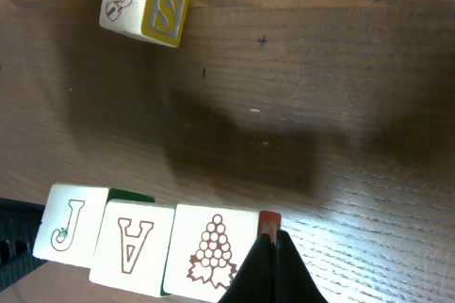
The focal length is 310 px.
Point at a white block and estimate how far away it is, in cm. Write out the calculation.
Pixel: (70, 228)
Opposite edges: (60, 262), (79, 186)
Size in the image = √((79 − 60)² + (262 − 186)²) = 78 px
True size ≈ 2.8 cm
Depth = focal length × true size ÷ size in the image = 310 × 2.8 ÷ 78 = 11.1 cm
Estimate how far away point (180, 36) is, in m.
0.172
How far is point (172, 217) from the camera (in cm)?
10.3
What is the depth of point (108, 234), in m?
0.108
